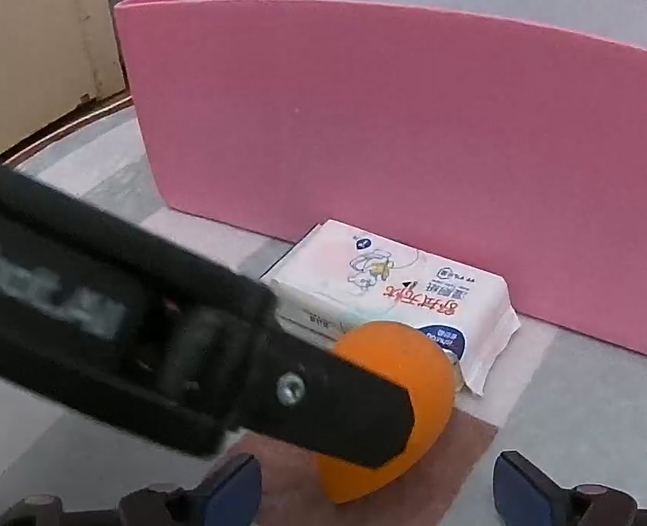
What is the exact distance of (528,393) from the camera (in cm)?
17.9

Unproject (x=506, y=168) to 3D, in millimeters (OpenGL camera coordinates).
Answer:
(57, 31, -172)

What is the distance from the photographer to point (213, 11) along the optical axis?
19.5 cm

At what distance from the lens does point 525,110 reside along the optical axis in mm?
156

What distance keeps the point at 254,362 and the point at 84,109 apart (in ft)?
1.42

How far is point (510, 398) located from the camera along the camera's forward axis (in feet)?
0.58

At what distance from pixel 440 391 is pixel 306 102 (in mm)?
113

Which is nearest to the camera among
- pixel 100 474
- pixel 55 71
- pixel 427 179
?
pixel 100 474

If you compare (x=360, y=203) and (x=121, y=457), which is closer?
(x=121, y=457)

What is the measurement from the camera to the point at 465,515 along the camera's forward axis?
147mm

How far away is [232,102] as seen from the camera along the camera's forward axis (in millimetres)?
219

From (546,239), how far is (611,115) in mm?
52

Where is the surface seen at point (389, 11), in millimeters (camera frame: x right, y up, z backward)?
(19, 78, -161)

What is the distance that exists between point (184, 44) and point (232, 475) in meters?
0.17

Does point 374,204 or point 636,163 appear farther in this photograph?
point 374,204

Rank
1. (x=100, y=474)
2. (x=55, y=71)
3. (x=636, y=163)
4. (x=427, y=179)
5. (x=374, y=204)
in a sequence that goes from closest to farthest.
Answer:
1. (x=636, y=163)
2. (x=100, y=474)
3. (x=427, y=179)
4. (x=374, y=204)
5. (x=55, y=71)

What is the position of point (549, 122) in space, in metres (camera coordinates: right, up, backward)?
(0.065, 0.043, -0.154)

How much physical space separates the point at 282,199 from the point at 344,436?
0.14 metres

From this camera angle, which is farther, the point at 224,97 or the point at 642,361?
the point at 224,97

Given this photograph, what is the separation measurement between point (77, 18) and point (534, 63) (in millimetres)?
398

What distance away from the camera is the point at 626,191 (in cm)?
15.2

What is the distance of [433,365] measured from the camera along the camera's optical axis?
15.2 centimetres

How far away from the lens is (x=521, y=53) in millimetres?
147
